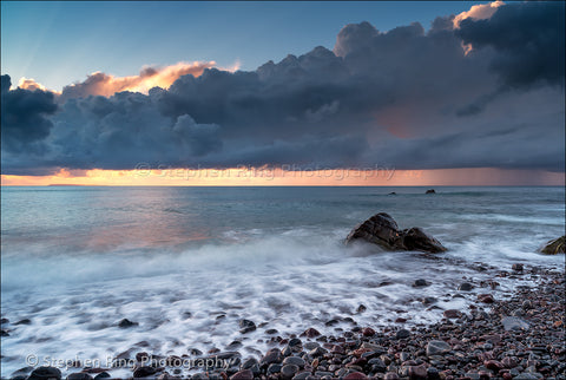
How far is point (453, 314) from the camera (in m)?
5.04
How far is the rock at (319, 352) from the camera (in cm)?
371.0
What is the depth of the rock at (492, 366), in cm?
317.2
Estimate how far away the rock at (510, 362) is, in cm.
322.8
